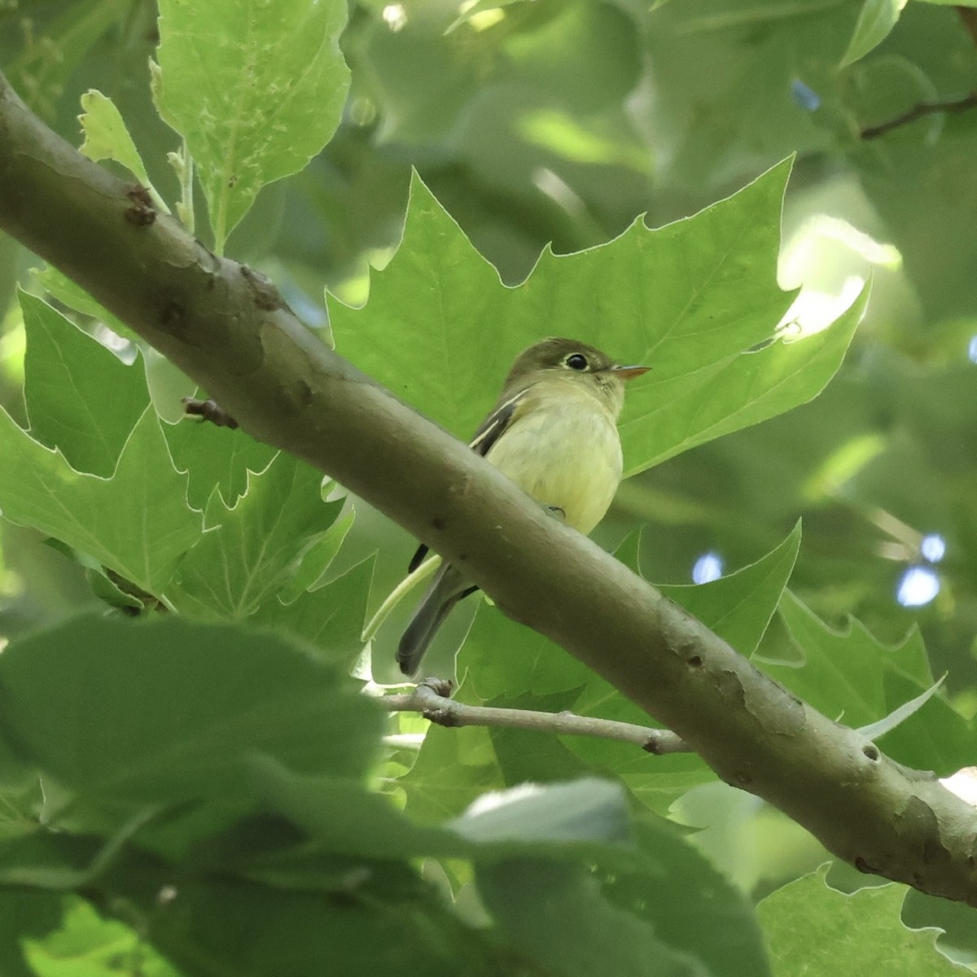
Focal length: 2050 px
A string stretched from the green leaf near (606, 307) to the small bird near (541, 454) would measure 0.159 metres.
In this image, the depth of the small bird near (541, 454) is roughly 0.740 metres.
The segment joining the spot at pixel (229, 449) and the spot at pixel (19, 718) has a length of 0.205 metres.
